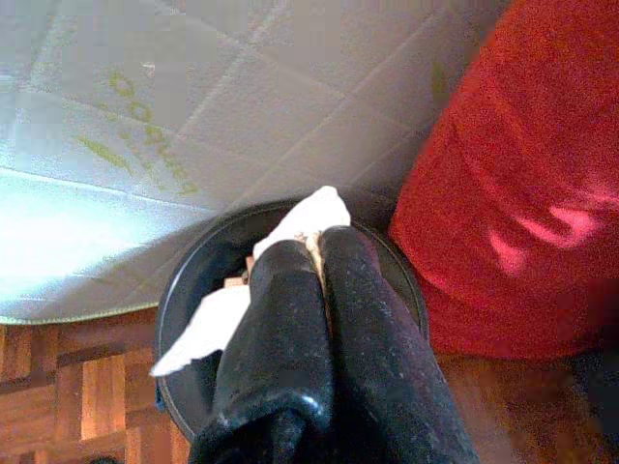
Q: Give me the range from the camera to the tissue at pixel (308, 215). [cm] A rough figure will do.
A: 12 centimeters
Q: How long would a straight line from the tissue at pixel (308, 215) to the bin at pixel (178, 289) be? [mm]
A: 383 millimeters
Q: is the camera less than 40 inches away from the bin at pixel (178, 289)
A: Yes
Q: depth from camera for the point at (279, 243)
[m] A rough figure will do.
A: 0.08 meters
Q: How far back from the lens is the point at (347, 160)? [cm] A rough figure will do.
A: 43 centimeters
